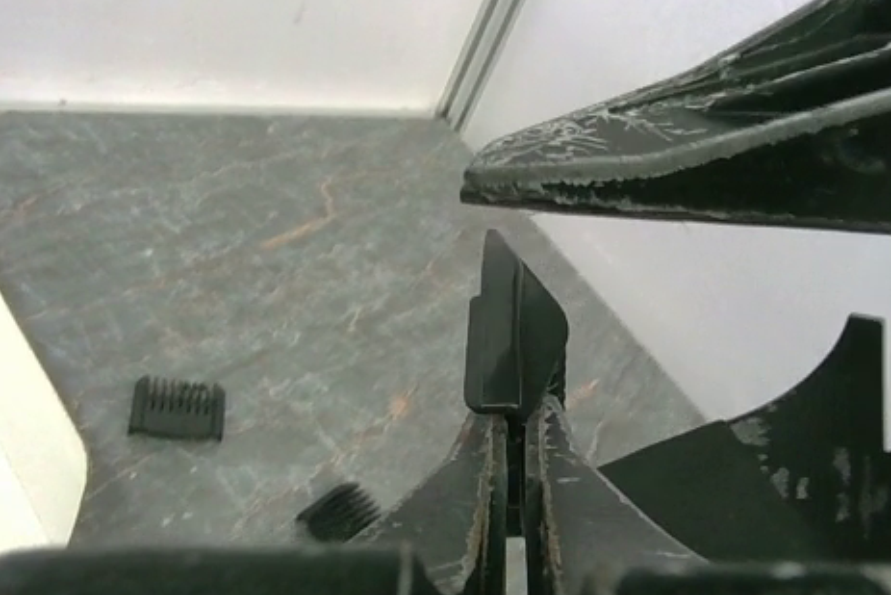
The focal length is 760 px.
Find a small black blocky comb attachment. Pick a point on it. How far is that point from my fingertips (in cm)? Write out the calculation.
Where the fingertips would meet: at (522, 417), depth: about 14.9 cm
Small black blocky comb attachment: at (166, 407), depth: about 43.0 cm
Ahead = object depth - fingertip depth = 43.0 - 14.9 = 28.1 cm
Right of the fingertips: about -20.7 cm
Down from the fingertips: about 3.0 cm
Straight-line distance = sqrt(ahead^2 + right^2 + down^2) = sqrt(28.1^2 + (-20.7)^2 + 3.0^2) = 35.0 cm
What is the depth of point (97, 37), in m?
0.582
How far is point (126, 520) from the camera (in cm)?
38.3
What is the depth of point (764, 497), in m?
0.170
